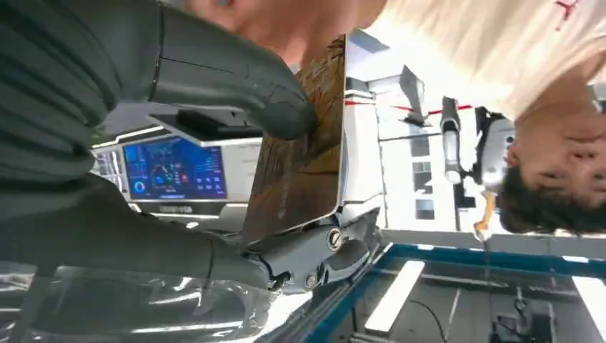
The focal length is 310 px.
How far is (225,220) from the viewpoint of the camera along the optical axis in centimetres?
686.1

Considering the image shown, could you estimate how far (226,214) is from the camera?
6.884m

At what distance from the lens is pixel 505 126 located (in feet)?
4.984

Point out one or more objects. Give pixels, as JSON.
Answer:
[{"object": "card", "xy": [308, 151]}]
